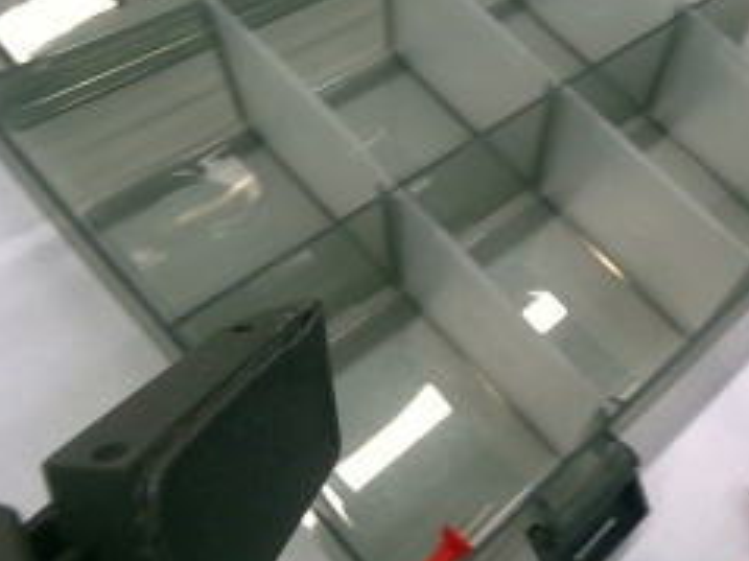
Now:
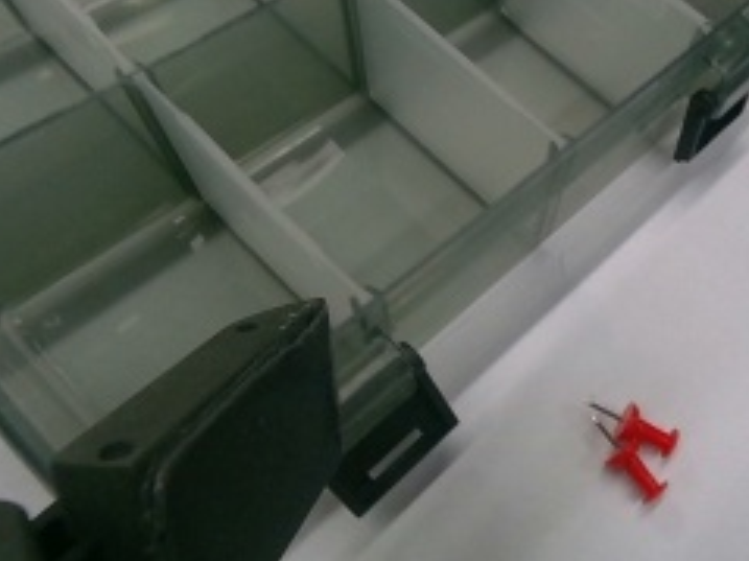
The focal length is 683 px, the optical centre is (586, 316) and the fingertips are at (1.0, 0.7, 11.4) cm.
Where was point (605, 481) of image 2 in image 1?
out of view
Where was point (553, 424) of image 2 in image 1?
[720, 512]
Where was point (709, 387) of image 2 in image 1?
out of view
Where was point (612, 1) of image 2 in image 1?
out of view
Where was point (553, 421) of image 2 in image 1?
[720, 509]
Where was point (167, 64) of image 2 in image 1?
[417, 180]
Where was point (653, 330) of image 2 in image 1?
out of view
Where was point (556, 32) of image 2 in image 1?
[708, 141]
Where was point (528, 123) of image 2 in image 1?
[728, 244]
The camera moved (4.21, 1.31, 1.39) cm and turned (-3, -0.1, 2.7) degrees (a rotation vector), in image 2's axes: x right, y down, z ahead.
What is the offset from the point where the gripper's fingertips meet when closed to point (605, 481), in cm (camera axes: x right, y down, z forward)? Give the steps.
In image 1: out of view, so can't triangulate
Depth ~ 15.1 cm
Right of the camera = (x - centre x) * depth / focal length = (605 - 586) * 15.1 / 683 = 0.4 cm
Down from the camera = (y - centre y) * depth / focal length = (481 - 316) * 15.1 / 683 = 3.6 cm
Offset = (right, down, depth) - fingertips = (0.4, 3.6, 15.1) - (1.0, 0.7, 11.4) = (-0.6, 2.9, 3.7) cm
Between the fingers? no
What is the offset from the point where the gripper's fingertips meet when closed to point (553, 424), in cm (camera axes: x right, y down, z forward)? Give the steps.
In image 1: (720, 512)
Lens distortion: small
Corrected for the turn = (720, 512) rotated by (3, 0.1, -2.7) degrees = (728, 467)
Shift in x = 728 - 553 = 175 px
Pixels from centre = 728 - 586 = 142 px
Depth = (focal length * move right - pixels from centre * move ahead) / shift = (683 * 4.21 - 142 * 1.39) / 175 = (2875.43 - 197.38) / 175 = 2678.05 / 175 = 15.3 cm
Right of the camera = (x - centre x) * depth / focal length = (553 - 586) * 15.3 / 683 = -0.7 cm
Down from the camera = (y - centre y) * depth / focal length = (424 - 316) * 15.3 / 683 = 2.4 cm
Offset = (right, down, depth) - fingertips = (-0.7, 2.4, 15.3) - (1.0, 0.7, 11.4) = (-1.7, 1.7, 3.9) cm
Between the fingers? no
